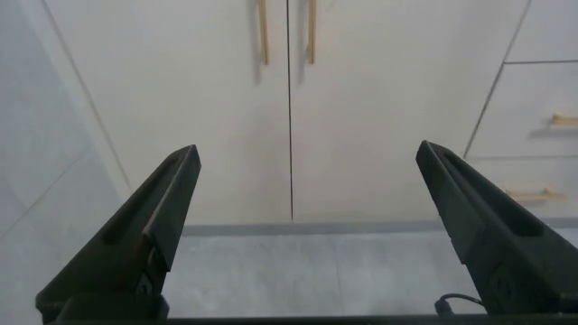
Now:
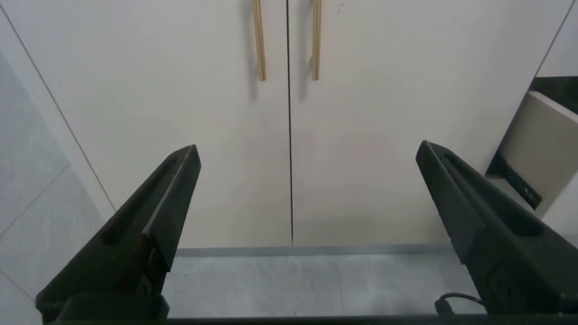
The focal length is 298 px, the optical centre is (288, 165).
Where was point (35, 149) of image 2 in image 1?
[64, 127]
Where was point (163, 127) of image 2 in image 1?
[177, 108]
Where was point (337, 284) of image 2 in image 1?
[334, 260]
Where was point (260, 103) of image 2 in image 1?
[263, 85]
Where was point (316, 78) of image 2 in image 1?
[312, 63]
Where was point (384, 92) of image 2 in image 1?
[372, 75]
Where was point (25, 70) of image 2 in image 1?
[59, 57]
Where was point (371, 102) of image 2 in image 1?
[361, 84]
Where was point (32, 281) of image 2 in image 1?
[61, 245]
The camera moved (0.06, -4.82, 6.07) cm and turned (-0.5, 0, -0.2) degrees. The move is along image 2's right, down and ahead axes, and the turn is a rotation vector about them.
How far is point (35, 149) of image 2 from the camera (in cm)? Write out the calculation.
Same point in image 1: (64, 127)
Lens distortion: small
Without the rotation = (64, 127) rotated by (0.5, 0, 0.2) degrees = (64, 124)
Disparity in x = 64 − 35 = 29 px
Pixels from centre = 64 − 288 = -224 px
Depth = (focal length × move right − pixels from centre × move ahead) / disparity = (298 × 0.06 − (-224) × 6.07) / 29 = (17.88 − (-1359.68)) / 29 = 1377.56 / 29 = 47.5 cm
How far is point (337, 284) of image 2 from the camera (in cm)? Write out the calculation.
Same point in image 1: (334, 260)
Lens distortion: small
Without the rotation = (334, 260) rotated by (0.5, 0, 0.2) degrees = (334, 257)
Disparity in y = 257 − 284 = -27 px
Pixels from centre = 257 − 165 = 92 px
Depth = (focal length × move down − pixels from centre × move ahead) / disparity = (298 × (-4.82) − 92 × 6.07) / (-27) = (-1436.36 − 558.44) / (-27) = -1994.8 / (-27) = 73.9 cm
